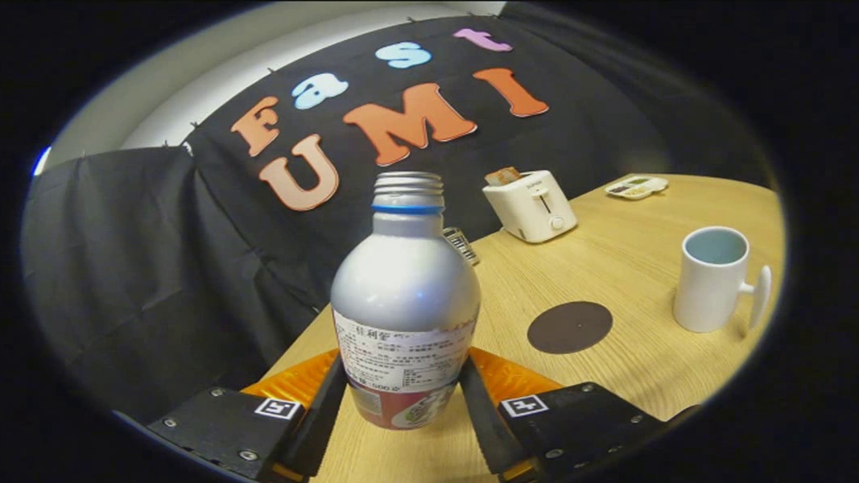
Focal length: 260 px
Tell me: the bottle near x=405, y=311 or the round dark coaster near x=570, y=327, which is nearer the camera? Comparing how far the bottle near x=405, y=311 and the round dark coaster near x=570, y=327 are from the camera, the nearer is the bottle.
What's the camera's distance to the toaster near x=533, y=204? Looking through the camera, the toaster near x=533, y=204 is about 46.5cm away.
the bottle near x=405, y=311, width The real-world width of the bottle near x=405, y=311 is close to 6.0cm.
